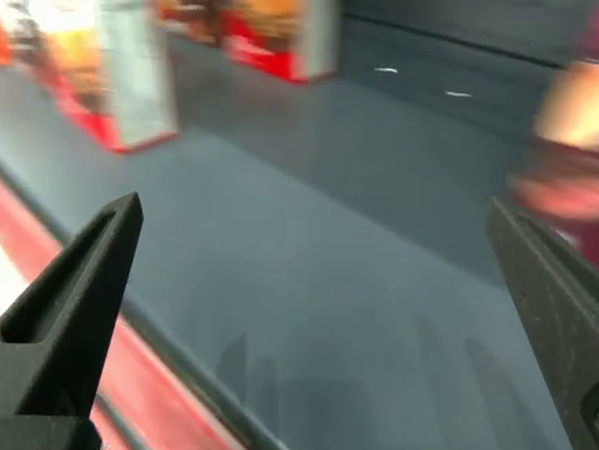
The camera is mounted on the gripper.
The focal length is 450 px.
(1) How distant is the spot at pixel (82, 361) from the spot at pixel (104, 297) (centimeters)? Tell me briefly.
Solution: About 1.5 cm, straight-line.
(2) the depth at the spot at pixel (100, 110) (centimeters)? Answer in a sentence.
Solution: It's 31.5 cm away.
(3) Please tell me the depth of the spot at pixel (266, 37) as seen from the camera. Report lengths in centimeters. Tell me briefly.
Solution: Roughly 42.8 cm.
